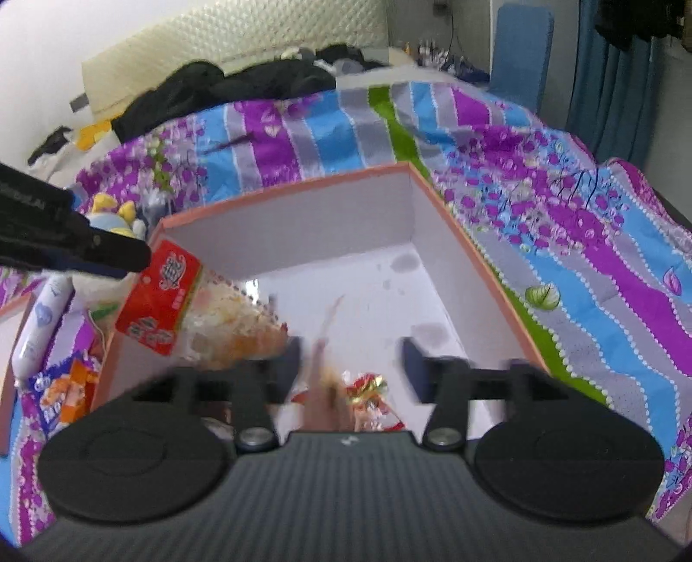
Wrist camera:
Question: The surface at [416, 311] — depth? Roughly is fine.
Answer: around 343 mm

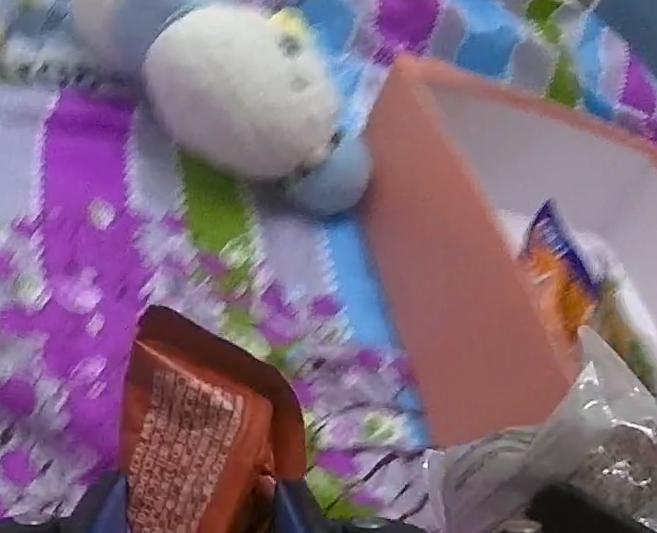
Question: The surface at [645, 123] — depth? Roughly is fine.
Answer: around 893 mm

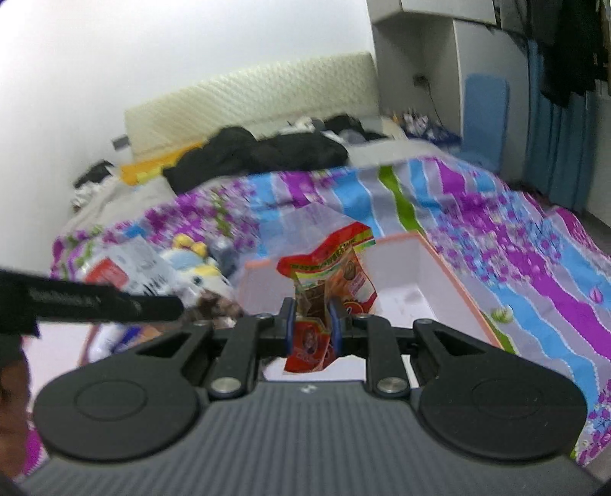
Question: The surface at [399, 147] — depth? Roughly is fine.
Answer: around 1060 mm

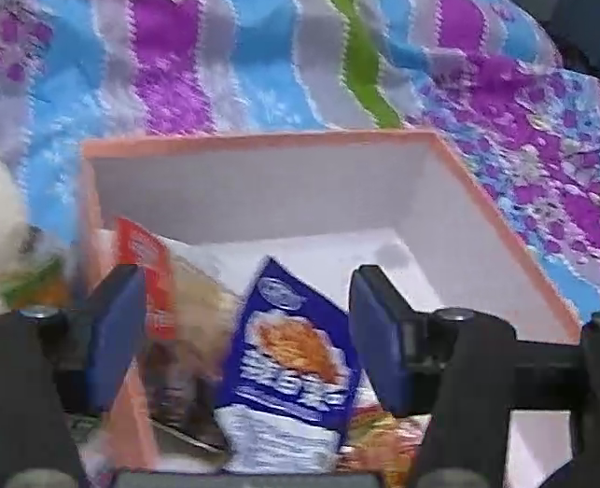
Question: The surface at [588, 6] — depth? Roughly is fine.
Answer: around 2328 mm

